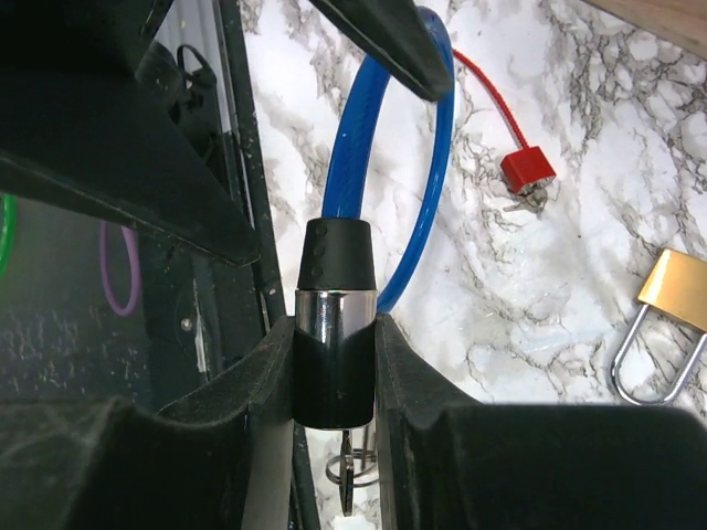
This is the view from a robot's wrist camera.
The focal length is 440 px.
- Determine whether the point at (x=295, y=123) is positioned farther from the camera than the point at (x=515, y=272).
= Yes
- depth of the point at (x=567, y=205)
Use m. Number only.
= 0.354
- I want to know how far the point at (x=567, y=205) is from the point at (x=244, y=330). Use m. Number only.
= 0.303
